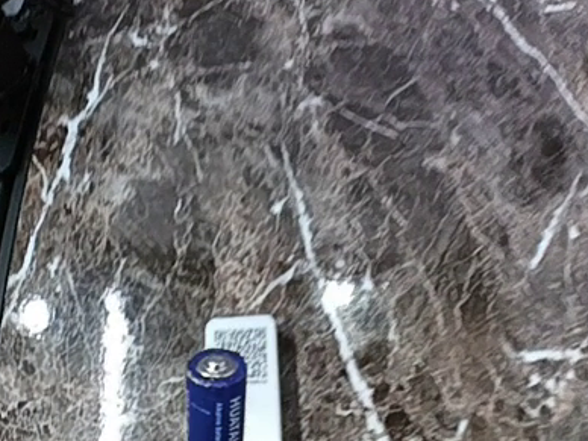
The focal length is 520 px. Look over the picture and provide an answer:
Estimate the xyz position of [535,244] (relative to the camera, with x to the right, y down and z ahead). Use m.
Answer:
(0.148, 0.015, 0.295)

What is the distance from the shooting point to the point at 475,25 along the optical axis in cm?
39.6

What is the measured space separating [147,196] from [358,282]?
14.1 cm

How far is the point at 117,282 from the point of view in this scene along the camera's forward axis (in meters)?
0.289

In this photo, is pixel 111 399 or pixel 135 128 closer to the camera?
pixel 111 399

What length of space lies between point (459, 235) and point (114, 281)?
20.6 centimetres

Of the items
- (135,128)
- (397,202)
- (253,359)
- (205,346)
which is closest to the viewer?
(253,359)

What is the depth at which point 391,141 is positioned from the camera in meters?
0.336

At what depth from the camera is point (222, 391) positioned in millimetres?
79

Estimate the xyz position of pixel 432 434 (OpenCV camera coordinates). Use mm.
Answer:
(73, 107, 244)

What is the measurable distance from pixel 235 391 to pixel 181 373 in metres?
0.196

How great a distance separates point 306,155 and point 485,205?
0.118m

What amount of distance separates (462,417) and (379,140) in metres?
0.180

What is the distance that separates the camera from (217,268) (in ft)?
0.962

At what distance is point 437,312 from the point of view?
0.277 meters

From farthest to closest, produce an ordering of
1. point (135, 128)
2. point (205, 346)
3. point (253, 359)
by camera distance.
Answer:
1. point (135, 128)
2. point (205, 346)
3. point (253, 359)

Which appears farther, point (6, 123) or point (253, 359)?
point (6, 123)

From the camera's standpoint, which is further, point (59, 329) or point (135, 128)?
point (135, 128)

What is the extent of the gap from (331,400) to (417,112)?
0.201 meters

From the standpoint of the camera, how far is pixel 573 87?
1.182 feet

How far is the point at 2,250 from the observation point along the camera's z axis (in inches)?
11.83

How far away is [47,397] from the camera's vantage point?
0.832ft

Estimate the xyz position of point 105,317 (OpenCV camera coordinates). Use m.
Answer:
(-0.106, 0.056, 0.278)
